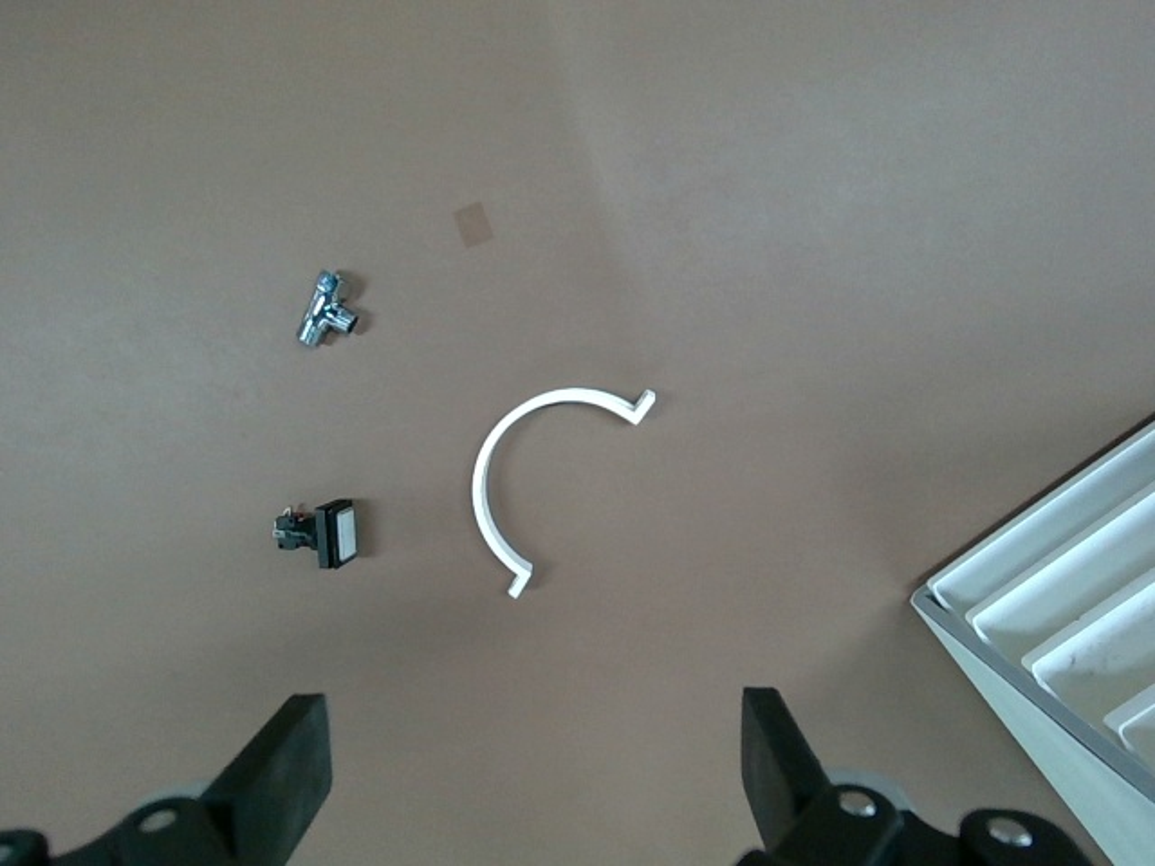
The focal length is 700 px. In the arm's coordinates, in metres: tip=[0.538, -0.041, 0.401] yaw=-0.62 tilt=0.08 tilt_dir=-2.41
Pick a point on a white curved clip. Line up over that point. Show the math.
White curved clip: pixel (627, 410)
Where the gripper would land: (579, 436)
Offset right in the image ≈ 0.038 m
Offset up in the image ≈ 0.022 m
Image right, in the arm's axes = (cos(yaw), sin(yaw)) = (cos(-0.62), sin(-0.62)) = (0.814, -0.581)
Image up, in the arm's axes = (-sin(yaw), cos(yaw)) = (0.581, 0.814)
Move = offset right × image right + offset up × image up = 0.038 × (0.814, -0.581) + 0.022 × (0.581, 0.814) = (0.044, -0.004) m
Target = tip + move = (0.538, -0.041) + (0.044, -0.004) = (0.582, -0.045) m
Length of the move = √(0.044² + (-0.004)²) = 0.044 m
Lined up before moving (within 0.02 m)? 0.044 ≥ 0.02, so no
